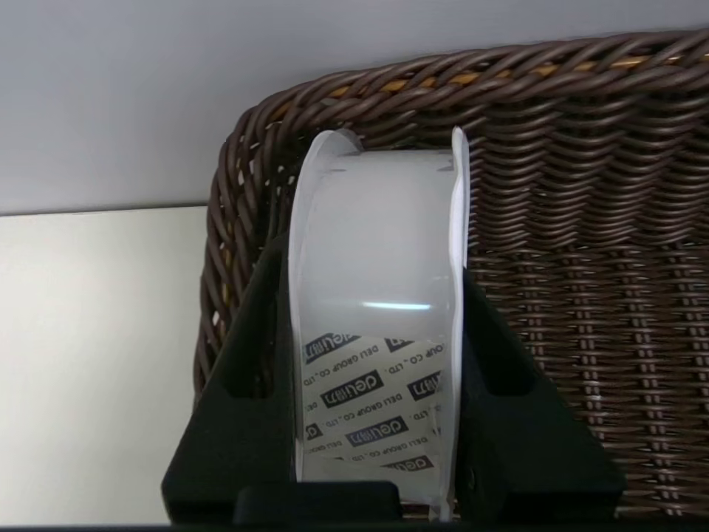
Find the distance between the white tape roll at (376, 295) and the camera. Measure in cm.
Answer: It's 9.2cm away.
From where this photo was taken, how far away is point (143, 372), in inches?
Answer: About 9.7in from the camera.
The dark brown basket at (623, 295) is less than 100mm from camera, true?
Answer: no
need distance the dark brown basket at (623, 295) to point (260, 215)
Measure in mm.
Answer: Close to 156mm.
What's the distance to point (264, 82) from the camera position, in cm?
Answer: Somewhere near 15.5cm.
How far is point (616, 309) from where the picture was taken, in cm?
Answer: Looks like 20.4cm.
